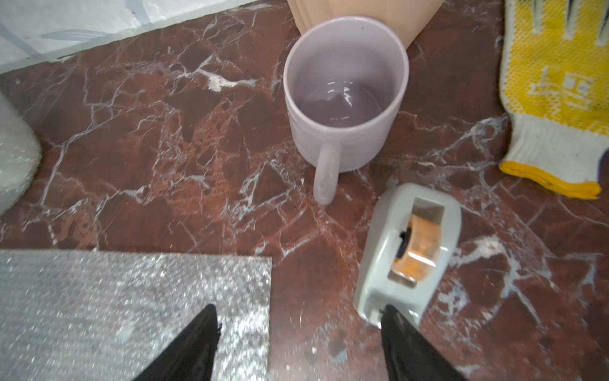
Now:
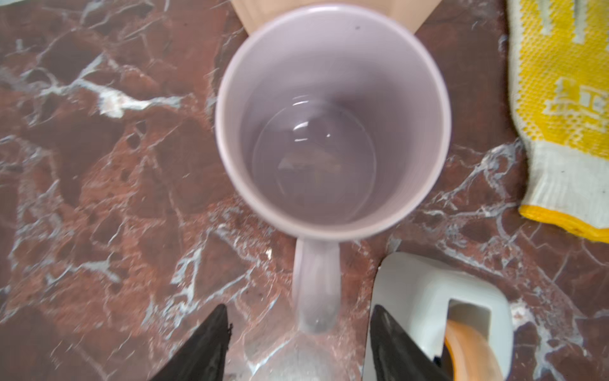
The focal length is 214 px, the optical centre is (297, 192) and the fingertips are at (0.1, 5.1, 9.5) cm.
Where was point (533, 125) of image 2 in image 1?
[515, 101]
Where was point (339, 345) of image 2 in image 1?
[344, 246]
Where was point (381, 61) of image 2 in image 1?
[378, 47]
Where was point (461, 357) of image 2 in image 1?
[416, 229]
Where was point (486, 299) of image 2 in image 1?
[443, 201]
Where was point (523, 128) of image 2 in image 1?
[507, 104]
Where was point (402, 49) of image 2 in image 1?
[388, 40]
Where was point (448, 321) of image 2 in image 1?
[412, 212]
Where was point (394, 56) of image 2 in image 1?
[384, 44]
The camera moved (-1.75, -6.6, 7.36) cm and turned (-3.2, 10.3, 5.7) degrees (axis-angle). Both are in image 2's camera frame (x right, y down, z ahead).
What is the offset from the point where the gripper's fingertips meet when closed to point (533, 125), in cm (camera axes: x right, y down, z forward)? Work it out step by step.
Same point in image 1: (515, 101)
Lens distortion: small
Corrected for the turn = (515, 101) rotated by (3.2, -10.3, -5.7) degrees = (443, 84)
Shift in x = 443 - 533 = -90 px
Pixels from centre = 443 - 297 = 146 px
Depth = (focal length × move right - pixels from centre × move ahead) / shift = (214 × (-1.75) - 146 × 7.36) / (-90) = (-374.5 - 1074.56) / (-90) = -1449.06 / (-90) = 16.1 cm
Right of the camera ≈ 17.8 cm
Down from the camera ≈ -4.6 cm
From the fingertips = (right, down, depth) - fingertips = (17.8, -4.6, 16.1) - (0.1, 5.1, 9.5) = (17.7, -9.7, 6.6) cm
Would the fingertips close on that exact spot? no
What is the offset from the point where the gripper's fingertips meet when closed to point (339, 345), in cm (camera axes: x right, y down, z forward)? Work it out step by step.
Same point in image 1: (344, 246)
Lens distortion: small
Corrected for the turn = (344, 246) rotated by (3.2, -10.3, -5.7) degrees = (309, 229)
Shift in y = 229 - 345 = -116 px
Pixels from centre = 229 - 192 = 37 px
Depth = (focal length × move down - pixels from centre × move ahead) / shift = (214 × (-6.6) - 37 × 7.36) / (-116) = (-1412.4 - 272.32) / (-116) = -1684.72 / (-116) = 14.5 cm
Right of the camera ≈ 2.8 cm
Down from the camera ≈ 9.7 cm
From the fingertips = (right, down, depth) - fingertips = (2.8, 9.7, 14.5) - (0.1, 5.1, 9.5) = (2.7, 4.6, 5.0) cm
Would the fingertips close on that exact spot? no
